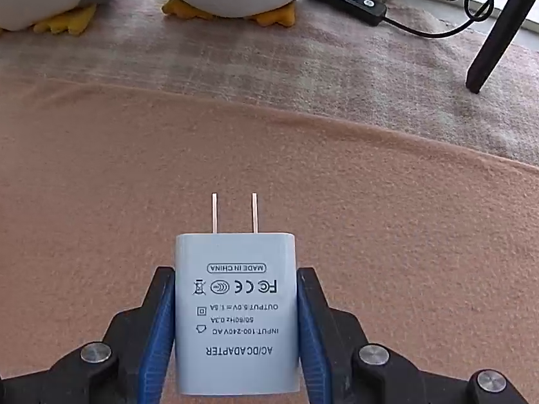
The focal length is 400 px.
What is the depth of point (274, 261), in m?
0.113
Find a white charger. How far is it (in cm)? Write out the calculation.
Pixel: (233, 282)
Endpoints: (175, 296), (295, 292)
Apparent size = sqrt((295 - 175)^2 + (296 - 292)^2) = 120 px
Physical size ≈ 3.4 cm
Depth = focal length * physical size / apparent size = 400 * 3.4 / 120 = 11.3 cm
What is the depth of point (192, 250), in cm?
11.5
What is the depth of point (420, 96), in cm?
24.6
